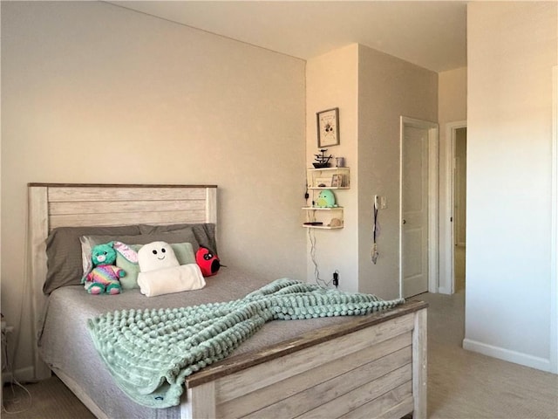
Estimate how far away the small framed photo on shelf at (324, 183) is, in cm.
423.0
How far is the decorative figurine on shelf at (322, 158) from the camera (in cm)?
427.0
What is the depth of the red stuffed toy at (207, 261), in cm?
299.4
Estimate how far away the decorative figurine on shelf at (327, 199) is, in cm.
417.2
